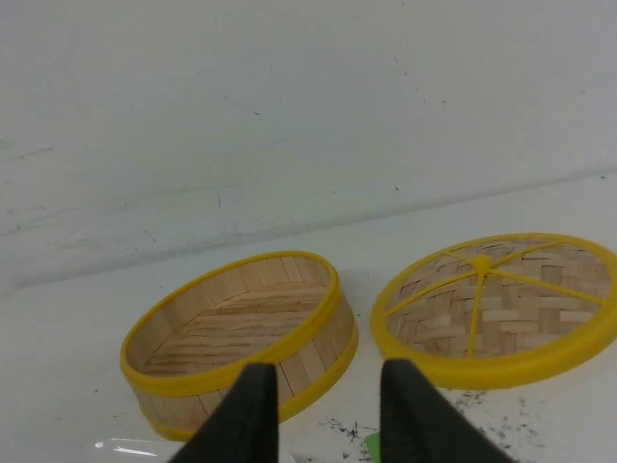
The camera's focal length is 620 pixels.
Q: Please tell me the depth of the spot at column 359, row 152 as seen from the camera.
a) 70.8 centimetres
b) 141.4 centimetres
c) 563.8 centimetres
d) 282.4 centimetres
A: a
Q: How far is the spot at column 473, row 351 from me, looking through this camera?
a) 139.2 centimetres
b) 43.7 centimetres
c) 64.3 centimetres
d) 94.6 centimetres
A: b
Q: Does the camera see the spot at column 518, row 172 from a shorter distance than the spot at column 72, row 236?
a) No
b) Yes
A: b
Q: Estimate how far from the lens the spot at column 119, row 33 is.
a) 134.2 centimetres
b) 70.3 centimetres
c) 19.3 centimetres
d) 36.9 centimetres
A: b
